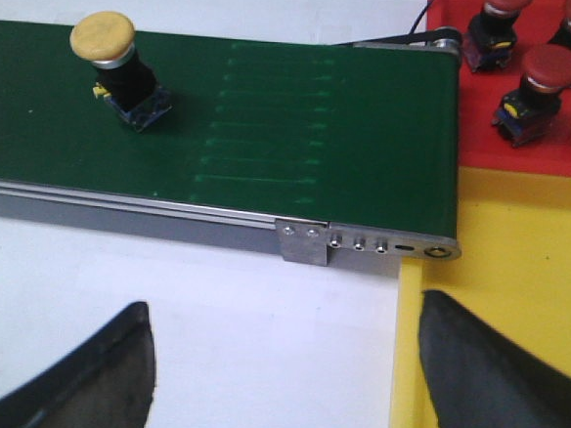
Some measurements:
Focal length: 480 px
Question: Work out how far the surface at <376, 112> is from the camera's viewpoint. [cm] Roughly is fine. Tell me briefly.
Answer: 33 cm.

Question: Tell me if the surface at <406, 48> is beyond 50 cm from the camera.
Answer: no

Question: Compute the depth of the surface at <158, 112> in camera coordinates. [cm] Roughly is fine. Tell me briefly.
Answer: That's 34 cm.

Question: Looking at this photo, what's the depth of the surface at <236, 189>, in cm? Roughly is fine. Tell me briefly.
Answer: Its depth is about 31 cm.

Question: In this image, is the surface at <70, 149> over 54 cm away from the camera?
Answer: no

Question: Compute the depth of the surface at <318, 153> in camera coordinates. [cm] Roughly is fine. Tell me briefly.
Answer: The camera is 32 cm from the surface at <318, 153>.

